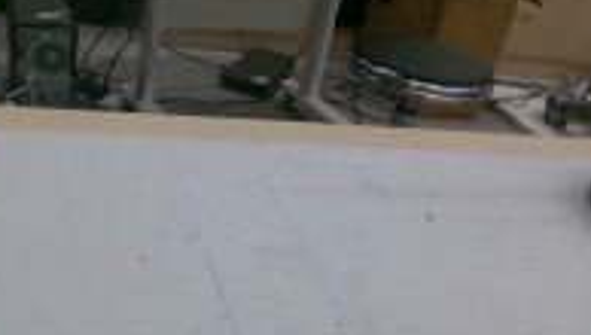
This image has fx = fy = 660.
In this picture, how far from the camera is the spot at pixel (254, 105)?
231.5 cm
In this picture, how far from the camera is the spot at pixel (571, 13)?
315.3 cm
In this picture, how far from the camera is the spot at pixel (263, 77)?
242.1 cm
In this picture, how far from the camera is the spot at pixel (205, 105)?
222.6 cm
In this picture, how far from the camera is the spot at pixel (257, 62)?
259.4 cm
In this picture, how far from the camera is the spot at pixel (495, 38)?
243.7 cm
